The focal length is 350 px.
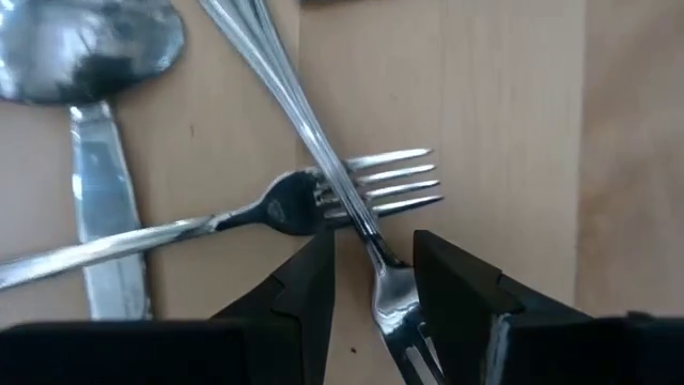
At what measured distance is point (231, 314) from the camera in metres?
0.059

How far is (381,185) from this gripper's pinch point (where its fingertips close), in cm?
2.1

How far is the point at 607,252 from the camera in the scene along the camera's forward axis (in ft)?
0.371

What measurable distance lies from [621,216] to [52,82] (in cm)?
18.1

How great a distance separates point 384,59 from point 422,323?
8.4 centimetres

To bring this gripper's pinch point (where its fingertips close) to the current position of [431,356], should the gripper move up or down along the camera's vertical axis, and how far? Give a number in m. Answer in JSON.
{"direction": "down", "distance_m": 0.033}

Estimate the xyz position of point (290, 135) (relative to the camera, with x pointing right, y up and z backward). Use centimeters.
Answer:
(-1.6, 1.8, -10.9)

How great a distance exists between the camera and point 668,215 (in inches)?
4.45

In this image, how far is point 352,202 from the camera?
10.8 centimetres

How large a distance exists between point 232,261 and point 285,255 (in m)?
0.017

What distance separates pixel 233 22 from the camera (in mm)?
107

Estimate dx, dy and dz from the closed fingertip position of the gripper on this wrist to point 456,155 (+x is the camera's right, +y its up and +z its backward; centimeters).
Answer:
(2.7, 3.0, -0.2)

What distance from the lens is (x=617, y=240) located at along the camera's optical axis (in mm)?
113

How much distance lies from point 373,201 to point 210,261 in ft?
0.181

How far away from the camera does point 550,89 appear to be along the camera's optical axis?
111 millimetres

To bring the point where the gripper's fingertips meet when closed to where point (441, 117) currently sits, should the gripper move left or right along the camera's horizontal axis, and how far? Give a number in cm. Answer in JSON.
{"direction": "right", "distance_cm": 2.2}

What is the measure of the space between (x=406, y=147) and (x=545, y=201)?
0.160 ft

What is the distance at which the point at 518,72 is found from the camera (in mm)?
111

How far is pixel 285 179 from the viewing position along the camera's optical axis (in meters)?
0.107

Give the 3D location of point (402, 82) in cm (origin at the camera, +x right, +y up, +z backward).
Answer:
(2.0, 3.5, -11.0)

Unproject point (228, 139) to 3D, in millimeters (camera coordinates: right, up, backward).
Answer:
(-35, 16, -109)

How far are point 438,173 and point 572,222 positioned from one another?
0.155 ft
